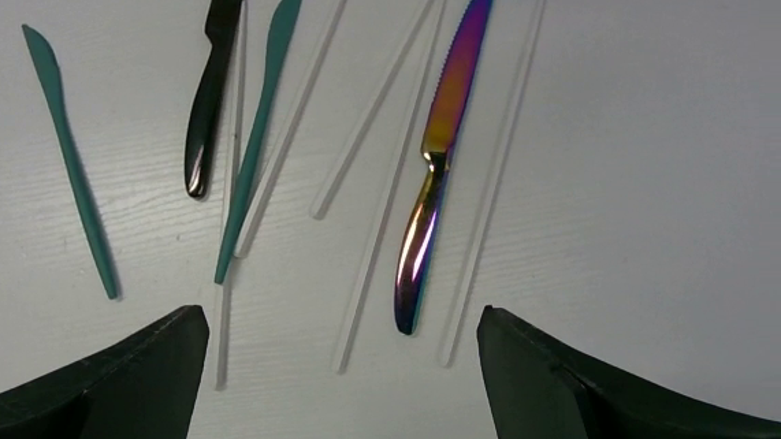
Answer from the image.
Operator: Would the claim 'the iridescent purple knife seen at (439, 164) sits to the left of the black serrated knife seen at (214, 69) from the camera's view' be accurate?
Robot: no
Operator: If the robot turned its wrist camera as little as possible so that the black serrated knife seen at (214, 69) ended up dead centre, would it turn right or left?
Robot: left
